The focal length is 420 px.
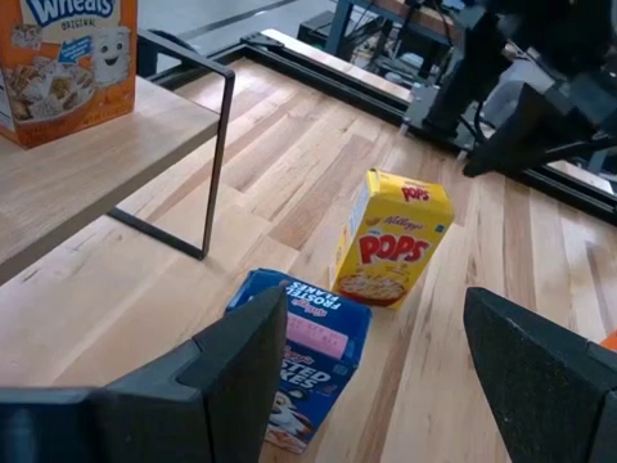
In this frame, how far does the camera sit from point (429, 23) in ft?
5.04

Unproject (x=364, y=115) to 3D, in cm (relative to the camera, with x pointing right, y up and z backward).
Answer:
(9.7, 19.9, -70.9)

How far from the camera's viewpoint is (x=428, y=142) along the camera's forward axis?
2.280 feet

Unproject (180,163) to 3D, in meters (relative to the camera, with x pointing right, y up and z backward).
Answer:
(-0.143, 0.076, -0.483)

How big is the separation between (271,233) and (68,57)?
25.7cm

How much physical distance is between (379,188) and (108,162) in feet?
0.61

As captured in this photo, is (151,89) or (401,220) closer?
(151,89)

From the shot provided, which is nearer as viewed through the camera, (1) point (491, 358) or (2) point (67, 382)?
(1) point (491, 358)

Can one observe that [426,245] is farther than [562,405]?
Yes

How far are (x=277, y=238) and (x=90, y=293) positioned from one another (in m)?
0.17

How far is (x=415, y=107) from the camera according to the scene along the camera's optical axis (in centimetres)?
71.7

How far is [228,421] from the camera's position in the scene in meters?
0.07

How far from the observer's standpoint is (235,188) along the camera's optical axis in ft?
1.57

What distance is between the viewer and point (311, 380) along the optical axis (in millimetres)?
224

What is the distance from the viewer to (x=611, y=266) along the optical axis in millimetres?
562

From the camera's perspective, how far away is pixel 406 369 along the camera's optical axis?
356 mm

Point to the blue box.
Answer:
[302,347]

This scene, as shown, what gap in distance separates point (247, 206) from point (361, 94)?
0.37 metres
